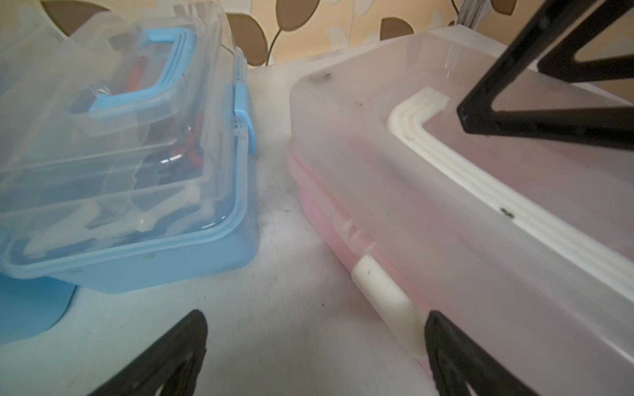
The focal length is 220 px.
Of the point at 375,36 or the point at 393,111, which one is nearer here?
the point at 393,111

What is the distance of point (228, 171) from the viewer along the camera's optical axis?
0.16 metres

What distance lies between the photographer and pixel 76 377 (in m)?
0.16

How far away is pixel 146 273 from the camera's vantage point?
172 mm

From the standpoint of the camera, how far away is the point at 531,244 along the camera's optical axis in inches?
2.89

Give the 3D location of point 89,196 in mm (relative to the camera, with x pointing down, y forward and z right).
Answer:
(0, 132, -136)

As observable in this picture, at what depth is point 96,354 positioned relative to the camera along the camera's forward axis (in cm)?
16.9

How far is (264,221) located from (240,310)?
0.259ft

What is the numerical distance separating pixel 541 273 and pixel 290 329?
157mm

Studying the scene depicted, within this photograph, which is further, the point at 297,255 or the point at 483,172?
the point at 297,255

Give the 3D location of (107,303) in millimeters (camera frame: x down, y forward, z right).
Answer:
(86, 189, -179)

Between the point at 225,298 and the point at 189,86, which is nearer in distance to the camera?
the point at 189,86

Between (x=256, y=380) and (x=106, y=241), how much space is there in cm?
13.2

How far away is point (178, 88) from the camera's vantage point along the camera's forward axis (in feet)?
0.49

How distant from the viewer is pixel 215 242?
153 mm

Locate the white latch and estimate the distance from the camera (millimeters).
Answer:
(380, 291), 117 millimeters

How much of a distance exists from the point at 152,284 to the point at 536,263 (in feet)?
0.83

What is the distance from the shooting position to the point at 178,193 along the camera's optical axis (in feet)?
0.43
